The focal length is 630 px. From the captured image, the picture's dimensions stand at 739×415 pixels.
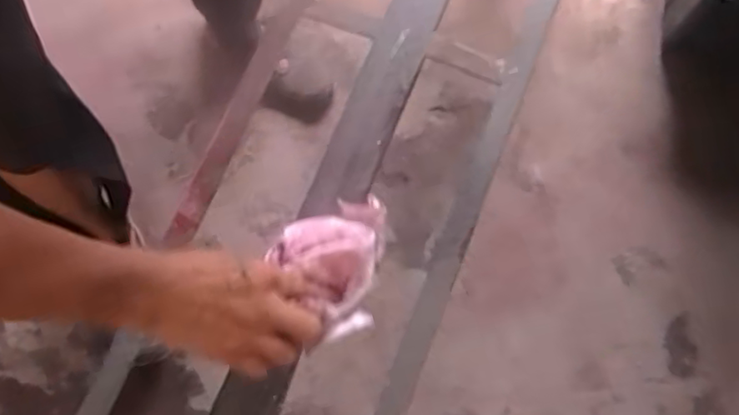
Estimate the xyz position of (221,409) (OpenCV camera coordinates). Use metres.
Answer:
(-0.133, 0.182, 0.570)

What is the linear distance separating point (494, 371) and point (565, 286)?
7.55 inches

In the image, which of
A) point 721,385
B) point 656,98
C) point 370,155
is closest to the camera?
point 370,155

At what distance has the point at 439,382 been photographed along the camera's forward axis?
104.5cm

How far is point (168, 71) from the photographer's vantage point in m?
1.19

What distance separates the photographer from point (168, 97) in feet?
3.82

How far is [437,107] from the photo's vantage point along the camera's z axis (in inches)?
45.36

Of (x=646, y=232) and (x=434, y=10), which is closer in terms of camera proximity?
(x=434, y=10)

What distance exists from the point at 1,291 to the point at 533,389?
846 millimetres

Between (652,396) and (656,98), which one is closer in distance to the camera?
(652,396)

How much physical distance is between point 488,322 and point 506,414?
14.8cm

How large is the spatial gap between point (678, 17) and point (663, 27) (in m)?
0.07

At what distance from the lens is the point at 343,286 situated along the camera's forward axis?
0.56 m

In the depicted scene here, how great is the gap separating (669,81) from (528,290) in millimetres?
464

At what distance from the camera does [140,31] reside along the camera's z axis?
1.20 metres

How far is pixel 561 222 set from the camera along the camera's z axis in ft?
3.62

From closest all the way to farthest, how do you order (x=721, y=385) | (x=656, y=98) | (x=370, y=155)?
(x=370, y=155), (x=721, y=385), (x=656, y=98)

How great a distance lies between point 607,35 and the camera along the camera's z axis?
1.18 m

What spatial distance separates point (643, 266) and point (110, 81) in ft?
3.27

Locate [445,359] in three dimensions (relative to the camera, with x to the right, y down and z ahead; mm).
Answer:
(127, 253, 1054)

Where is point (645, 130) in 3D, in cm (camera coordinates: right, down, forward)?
(49.8, -13.9, 114.1)

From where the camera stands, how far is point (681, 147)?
1.11 meters

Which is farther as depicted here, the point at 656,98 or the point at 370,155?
the point at 656,98
